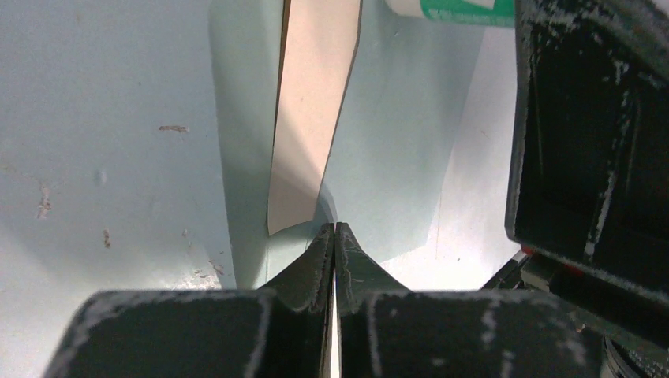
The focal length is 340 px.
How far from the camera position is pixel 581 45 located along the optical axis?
0.077m

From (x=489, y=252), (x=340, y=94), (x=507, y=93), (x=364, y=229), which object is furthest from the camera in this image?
(x=489, y=252)

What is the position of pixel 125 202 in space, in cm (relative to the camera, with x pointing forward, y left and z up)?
(9.7, 6.1, -0.4)

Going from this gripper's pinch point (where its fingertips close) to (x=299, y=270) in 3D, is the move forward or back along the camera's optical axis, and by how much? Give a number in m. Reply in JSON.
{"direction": "back", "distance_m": 0.058}

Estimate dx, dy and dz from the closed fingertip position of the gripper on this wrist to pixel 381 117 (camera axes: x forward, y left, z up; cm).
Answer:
(0.0, -2.1, 5.1)

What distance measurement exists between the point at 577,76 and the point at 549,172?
0.033 metres

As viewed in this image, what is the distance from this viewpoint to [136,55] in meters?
0.086

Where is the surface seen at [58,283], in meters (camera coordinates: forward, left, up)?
(0.095, 0.078, -0.026)

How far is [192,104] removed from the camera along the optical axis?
99 mm

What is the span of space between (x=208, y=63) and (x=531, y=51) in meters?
0.087

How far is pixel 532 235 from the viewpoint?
0.110 m

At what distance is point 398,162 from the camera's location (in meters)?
0.169

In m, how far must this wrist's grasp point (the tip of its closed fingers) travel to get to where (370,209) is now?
0.029

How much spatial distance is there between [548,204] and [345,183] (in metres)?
0.078

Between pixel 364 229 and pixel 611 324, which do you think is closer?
pixel 611 324

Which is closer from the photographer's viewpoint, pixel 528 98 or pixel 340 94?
pixel 528 98

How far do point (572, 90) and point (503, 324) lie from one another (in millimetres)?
77

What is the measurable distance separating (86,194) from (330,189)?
0.282 ft

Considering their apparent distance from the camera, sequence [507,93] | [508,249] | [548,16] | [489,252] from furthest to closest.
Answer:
[508,249] > [489,252] > [507,93] > [548,16]

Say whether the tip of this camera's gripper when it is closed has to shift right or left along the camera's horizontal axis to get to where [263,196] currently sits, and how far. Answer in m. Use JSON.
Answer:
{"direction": "left", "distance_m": 0.026}

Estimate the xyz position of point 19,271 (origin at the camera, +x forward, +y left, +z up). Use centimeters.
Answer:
(8.8, 8.3, -2.1)

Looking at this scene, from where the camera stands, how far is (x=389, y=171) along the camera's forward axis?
167mm

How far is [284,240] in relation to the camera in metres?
0.142

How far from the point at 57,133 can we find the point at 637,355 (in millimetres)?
197

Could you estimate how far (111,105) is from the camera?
0.087 meters

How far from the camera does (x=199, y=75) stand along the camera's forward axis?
0.318 feet

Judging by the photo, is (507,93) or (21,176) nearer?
(21,176)
